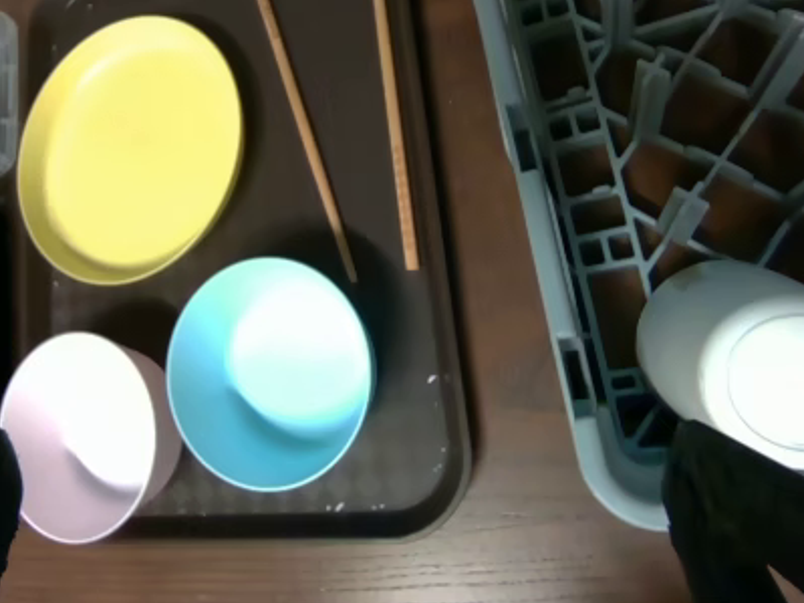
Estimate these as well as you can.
In camera coordinates, the white cup at pixel (770, 366) has a depth of 20.8 cm.
I need to move sideways to line up with the white cup at pixel (770, 366), and the move is 14.1 cm right.
The left/right gap between the gripper fingers and the blue bowl at pixel (269, 370) measures 3.6 cm left.
